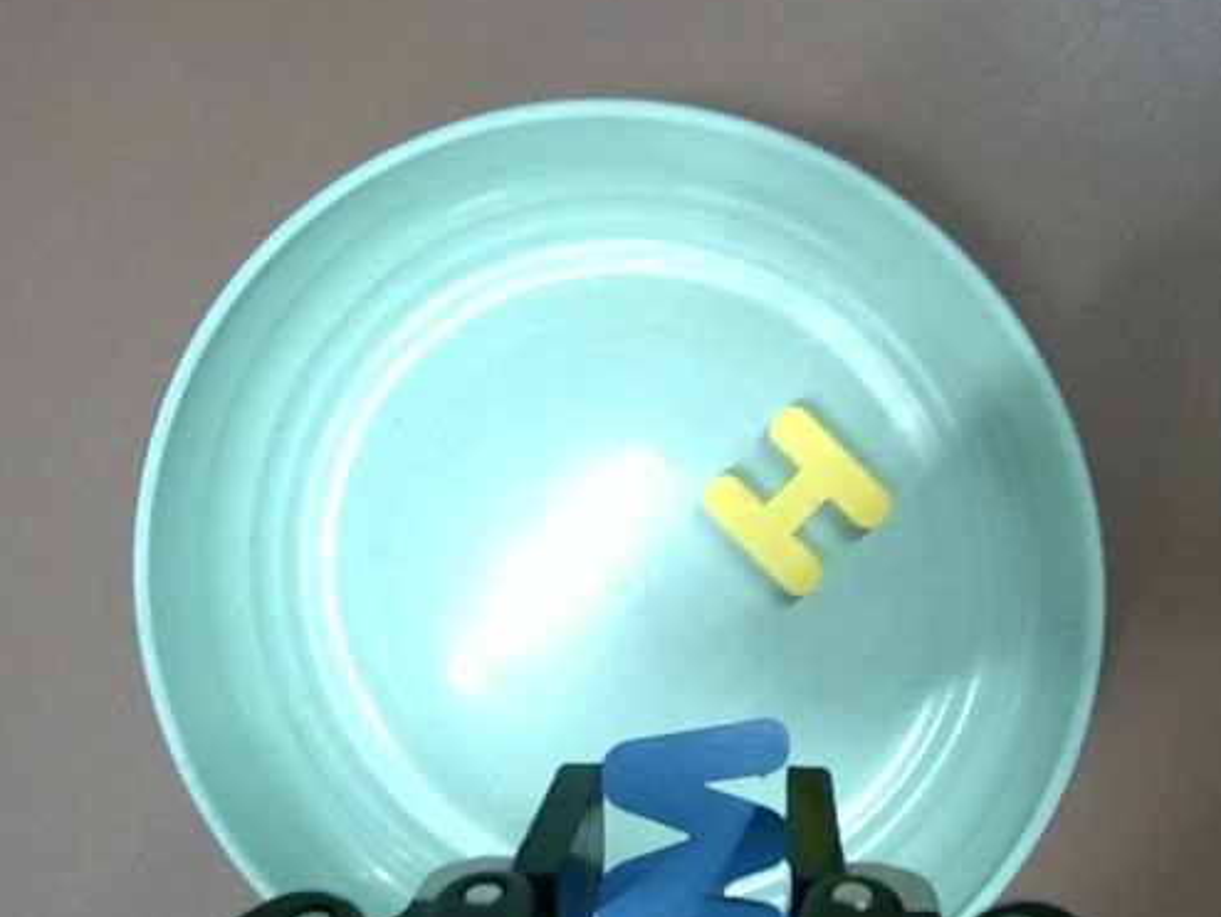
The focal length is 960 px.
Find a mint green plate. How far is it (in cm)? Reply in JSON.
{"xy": [438, 574], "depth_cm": 22.1}
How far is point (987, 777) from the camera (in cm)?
20.2
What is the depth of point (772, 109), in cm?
20.7
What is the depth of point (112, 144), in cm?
22.0
